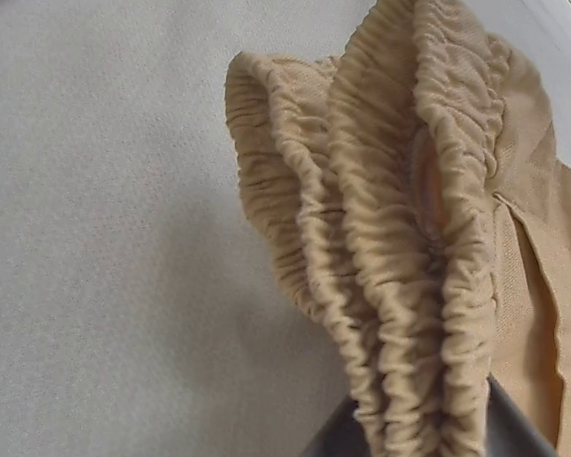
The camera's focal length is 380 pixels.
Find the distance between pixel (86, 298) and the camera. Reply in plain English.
Estimated at 0.094 m.
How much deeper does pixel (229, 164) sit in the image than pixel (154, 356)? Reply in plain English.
I'd say 0.025 m.
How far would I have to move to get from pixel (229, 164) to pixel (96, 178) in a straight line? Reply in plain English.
About 0.040 m apart.
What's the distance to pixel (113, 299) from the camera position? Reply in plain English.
Somewhere near 0.098 m.
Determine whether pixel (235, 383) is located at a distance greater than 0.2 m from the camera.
Nope
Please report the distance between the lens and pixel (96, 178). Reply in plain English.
0.103 m, roughly.
